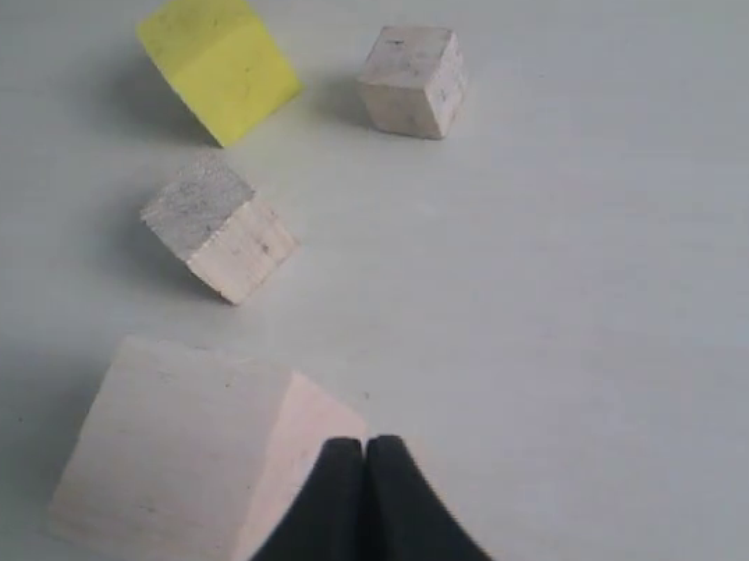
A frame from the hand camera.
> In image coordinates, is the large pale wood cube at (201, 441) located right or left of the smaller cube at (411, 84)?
Left.
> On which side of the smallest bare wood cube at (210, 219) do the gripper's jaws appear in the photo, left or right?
Right.
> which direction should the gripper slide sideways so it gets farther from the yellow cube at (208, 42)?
Right.
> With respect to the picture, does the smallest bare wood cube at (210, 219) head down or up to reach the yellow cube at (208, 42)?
Up.
